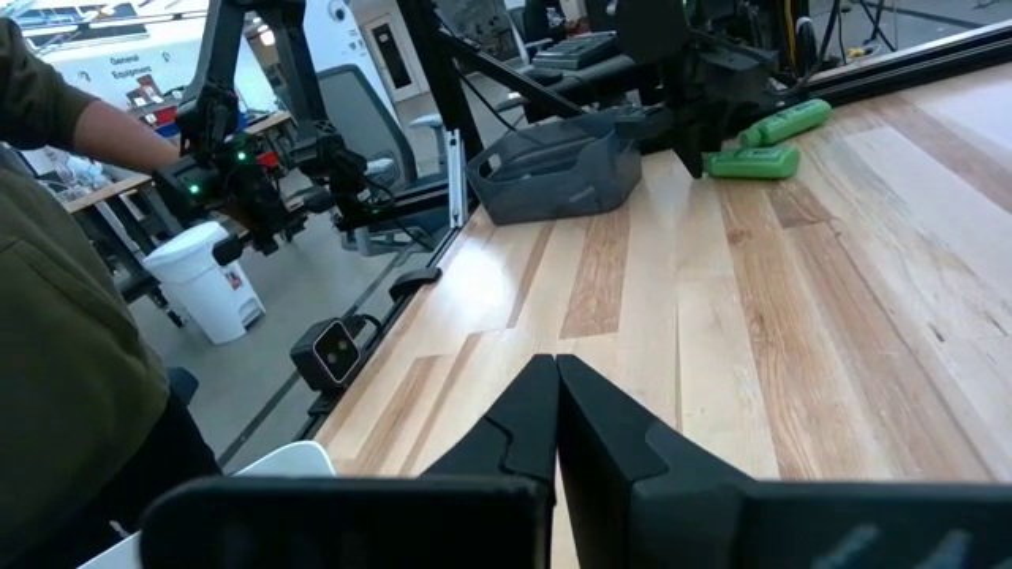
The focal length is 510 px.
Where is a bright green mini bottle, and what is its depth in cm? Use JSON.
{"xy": [807, 116], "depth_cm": 58.3}
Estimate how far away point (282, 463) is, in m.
0.251
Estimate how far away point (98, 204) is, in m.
2.977
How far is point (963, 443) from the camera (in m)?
0.229
